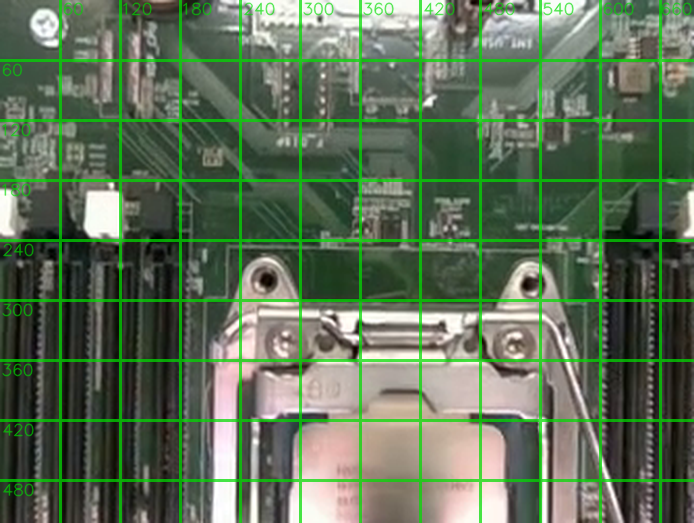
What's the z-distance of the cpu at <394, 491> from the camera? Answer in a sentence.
The camera's distance to the cpu at <394, 491> comes out to 16.6 cm.
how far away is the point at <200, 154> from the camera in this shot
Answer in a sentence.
Looking through the camera, the point at <200, 154> is about 17.2 cm away.
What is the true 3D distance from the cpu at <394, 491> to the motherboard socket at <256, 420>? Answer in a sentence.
The 3D distance between the cpu at <394, 491> and the motherboard socket at <256, 420> comes to 3.1 cm.
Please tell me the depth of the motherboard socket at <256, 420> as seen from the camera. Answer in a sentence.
The image puts the motherboard socket at <256, 420> at a depth of 16.8 cm.
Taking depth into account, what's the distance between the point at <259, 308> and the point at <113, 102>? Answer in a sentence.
The point at <259, 308> and the point at <113, 102> are 5.3 cm apart.
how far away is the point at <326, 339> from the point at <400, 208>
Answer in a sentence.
As the crow flies, the point at <400, 208> to the point at <326, 339> is 3.2 cm.
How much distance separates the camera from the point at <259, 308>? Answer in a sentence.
The range from the camera to the point at <259, 308> is 16.9 cm.
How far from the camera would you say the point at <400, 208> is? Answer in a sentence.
In camera coordinates, the point at <400, 208> has a depth of 17.4 cm.
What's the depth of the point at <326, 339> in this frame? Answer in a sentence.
From the lens, the point at <326, 339> is about 16.7 cm away.
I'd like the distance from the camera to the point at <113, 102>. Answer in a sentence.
The camera is separated from the point at <113, 102> by 17.2 cm.
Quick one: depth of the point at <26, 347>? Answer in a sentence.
From the viewpoint of this photo, the point at <26, 347> is 16.8 cm away.
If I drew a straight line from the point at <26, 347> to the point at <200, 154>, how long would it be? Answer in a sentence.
The real-world distance between the point at <26, 347> and the point at <200, 154> is approximately 5.3 cm.
